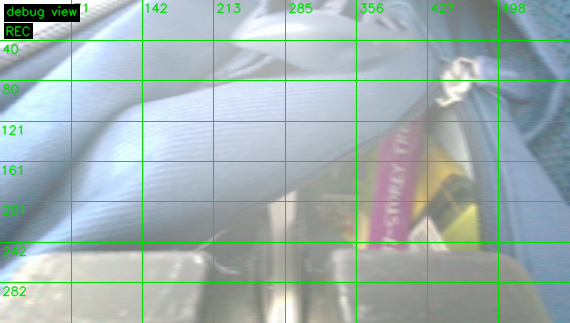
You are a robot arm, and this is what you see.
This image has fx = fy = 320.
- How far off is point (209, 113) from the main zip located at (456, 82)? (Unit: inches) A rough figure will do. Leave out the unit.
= 4
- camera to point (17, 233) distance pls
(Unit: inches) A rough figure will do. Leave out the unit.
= 3
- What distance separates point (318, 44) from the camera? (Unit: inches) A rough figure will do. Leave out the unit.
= 4
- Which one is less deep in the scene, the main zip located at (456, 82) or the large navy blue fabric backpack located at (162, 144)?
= large navy blue fabric backpack
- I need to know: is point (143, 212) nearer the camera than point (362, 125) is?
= yes
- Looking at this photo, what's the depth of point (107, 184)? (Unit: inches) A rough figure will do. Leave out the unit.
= 3
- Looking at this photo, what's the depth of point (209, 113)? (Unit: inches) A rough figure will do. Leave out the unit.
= 3
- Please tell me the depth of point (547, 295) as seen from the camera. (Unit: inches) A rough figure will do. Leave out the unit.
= 4
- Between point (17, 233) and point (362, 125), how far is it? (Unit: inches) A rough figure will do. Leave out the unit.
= 4
